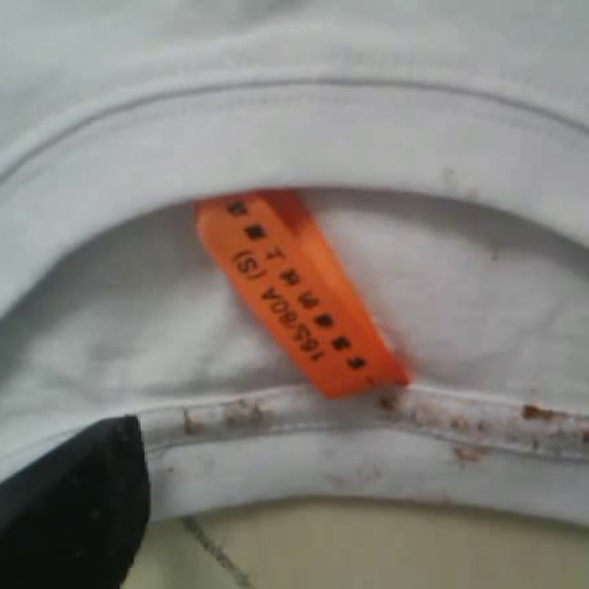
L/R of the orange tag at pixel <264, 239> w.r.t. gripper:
left
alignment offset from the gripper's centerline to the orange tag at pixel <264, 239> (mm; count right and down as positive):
-23, -40
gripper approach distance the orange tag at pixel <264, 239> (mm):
6
